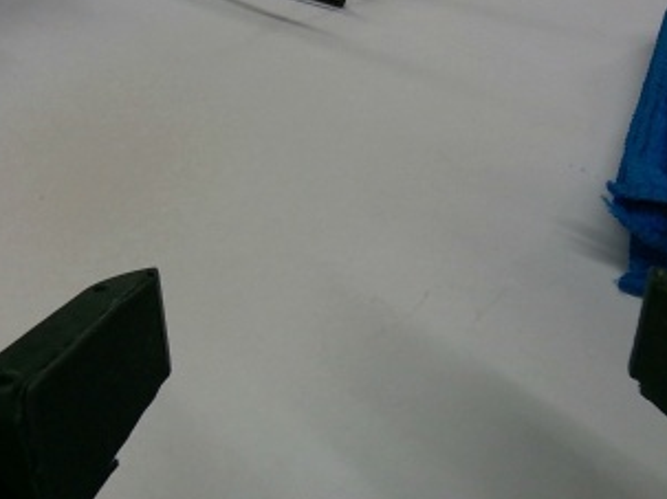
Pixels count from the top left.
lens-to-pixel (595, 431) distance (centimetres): 12.4
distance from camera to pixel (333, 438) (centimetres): 13.9
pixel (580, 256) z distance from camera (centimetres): 15.7
